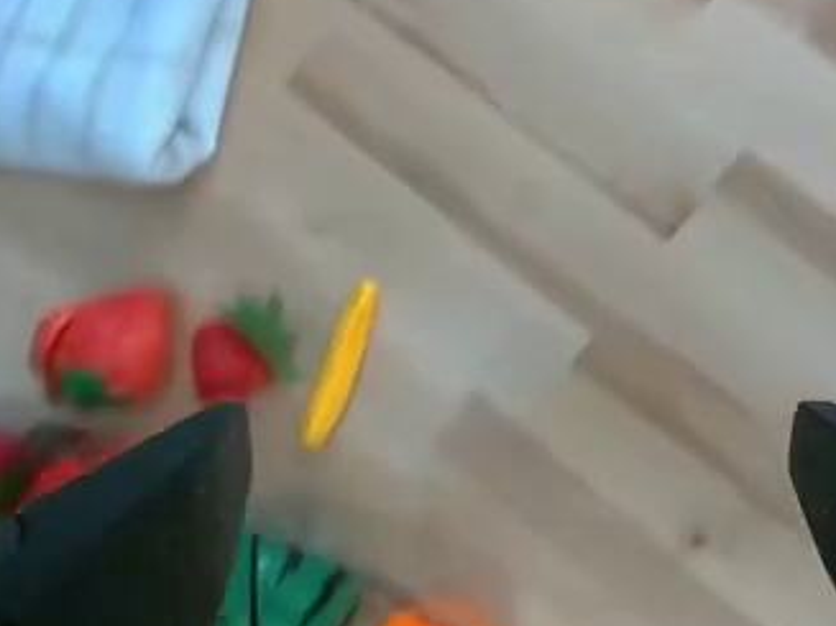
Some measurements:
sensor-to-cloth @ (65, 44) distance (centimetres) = 31.0
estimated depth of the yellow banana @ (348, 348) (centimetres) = 31.2
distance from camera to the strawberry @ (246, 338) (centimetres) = 30.1
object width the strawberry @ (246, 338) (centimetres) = 3.7
